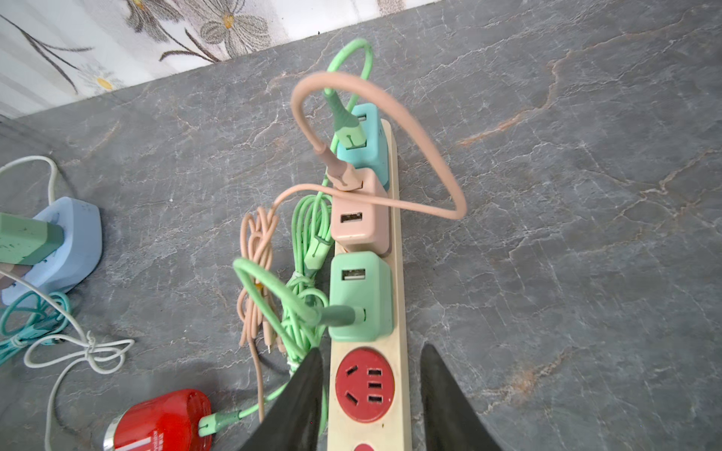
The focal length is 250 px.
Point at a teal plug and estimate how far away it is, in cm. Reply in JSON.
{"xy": [369, 155], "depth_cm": 14.9}
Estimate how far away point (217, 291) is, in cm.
23.6
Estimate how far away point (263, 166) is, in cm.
27.1
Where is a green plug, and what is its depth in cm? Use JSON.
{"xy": [349, 132], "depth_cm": 14.1}
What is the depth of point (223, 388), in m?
0.21
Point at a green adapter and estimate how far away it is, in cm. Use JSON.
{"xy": [359, 271], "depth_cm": 14.6}
